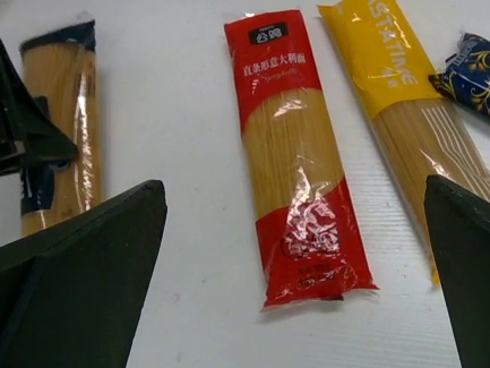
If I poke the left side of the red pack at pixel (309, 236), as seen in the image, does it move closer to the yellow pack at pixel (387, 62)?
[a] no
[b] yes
b
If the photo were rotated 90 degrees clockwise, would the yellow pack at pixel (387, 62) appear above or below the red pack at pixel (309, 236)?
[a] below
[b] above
a
